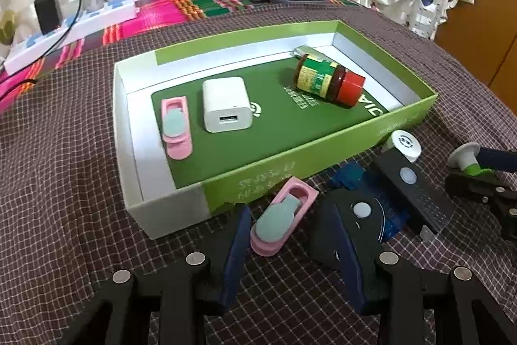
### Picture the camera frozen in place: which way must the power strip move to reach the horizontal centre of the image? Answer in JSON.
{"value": "right"}

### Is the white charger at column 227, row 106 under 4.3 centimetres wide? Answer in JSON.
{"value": true}

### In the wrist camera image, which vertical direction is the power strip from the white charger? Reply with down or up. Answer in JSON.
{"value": "up"}

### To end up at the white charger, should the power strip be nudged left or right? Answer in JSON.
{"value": "right"}

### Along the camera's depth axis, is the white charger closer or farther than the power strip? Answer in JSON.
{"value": "closer"}

